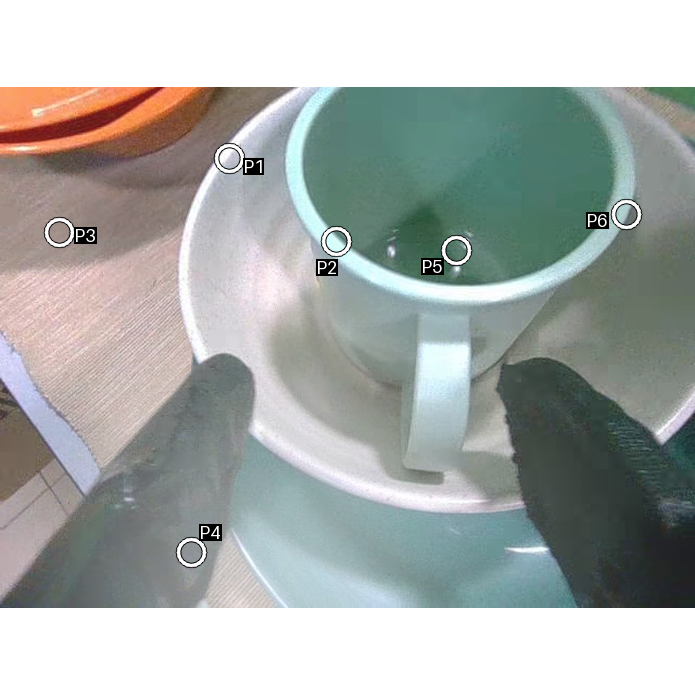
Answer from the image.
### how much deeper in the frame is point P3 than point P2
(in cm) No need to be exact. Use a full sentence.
Along the optical axis, point P3 lies beyond point P2 by 11 cm.

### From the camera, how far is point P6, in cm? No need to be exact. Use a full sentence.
In this image, the depth of point P6 is roughly 10 cm.

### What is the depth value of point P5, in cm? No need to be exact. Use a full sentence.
Point P5 sits 17 cm from the camera.

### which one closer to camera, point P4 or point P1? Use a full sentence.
In the depth comparison of point P4 and point P1, the closer one is point P4.

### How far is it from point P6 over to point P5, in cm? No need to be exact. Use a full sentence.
The straight-line distance between point P6 and point P5 is 8 cm.

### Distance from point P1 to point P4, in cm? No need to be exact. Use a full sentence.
Point P4 and point P1 sit about 11 cm from each other.

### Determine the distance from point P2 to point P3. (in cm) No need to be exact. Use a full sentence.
Point P2 and point P3 are 18 cm apart.

